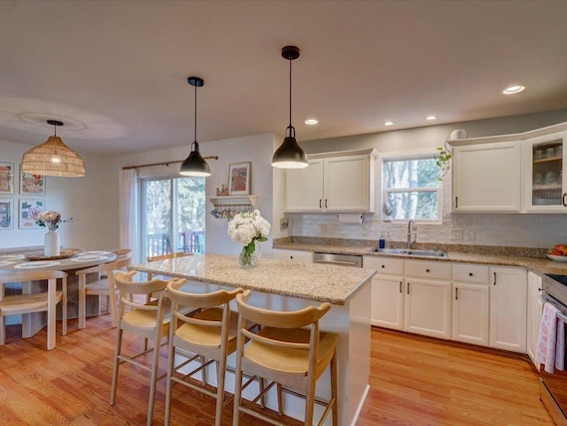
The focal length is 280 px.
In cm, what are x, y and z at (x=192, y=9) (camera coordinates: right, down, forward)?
(-49, -109, 151)

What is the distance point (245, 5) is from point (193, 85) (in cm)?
107

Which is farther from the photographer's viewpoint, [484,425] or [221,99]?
[221,99]

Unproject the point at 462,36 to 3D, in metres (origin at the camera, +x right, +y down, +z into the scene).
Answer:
(1.10, -1.08, 1.69)

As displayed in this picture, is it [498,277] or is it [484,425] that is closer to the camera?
[484,425]

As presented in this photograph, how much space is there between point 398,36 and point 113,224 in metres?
5.65

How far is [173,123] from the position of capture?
3439 millimetres

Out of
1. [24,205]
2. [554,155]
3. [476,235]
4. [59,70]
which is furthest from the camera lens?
[24,205]

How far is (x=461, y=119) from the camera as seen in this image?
123 inches

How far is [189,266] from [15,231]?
405 centimetres

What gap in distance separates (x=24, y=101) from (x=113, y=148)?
80.1 inches

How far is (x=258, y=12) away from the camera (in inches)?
60.0

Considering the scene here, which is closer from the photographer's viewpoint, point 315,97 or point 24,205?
point 315,97

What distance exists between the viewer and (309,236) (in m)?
4.17

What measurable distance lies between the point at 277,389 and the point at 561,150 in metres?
3.19

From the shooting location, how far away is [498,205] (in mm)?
2872

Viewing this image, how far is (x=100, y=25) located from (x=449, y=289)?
139 inches

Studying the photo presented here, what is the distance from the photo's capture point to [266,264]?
233cm

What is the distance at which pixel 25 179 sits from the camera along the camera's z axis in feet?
14.7

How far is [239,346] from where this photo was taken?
4.86 feet

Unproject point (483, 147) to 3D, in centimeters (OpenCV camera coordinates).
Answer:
(214, -70, 293)

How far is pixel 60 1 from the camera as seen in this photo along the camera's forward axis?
57.7 inches

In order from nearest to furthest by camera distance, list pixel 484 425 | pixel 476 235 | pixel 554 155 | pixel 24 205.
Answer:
pixel 484 425 < pixel 554 155 < pixel 476 235 < pixel 24 205
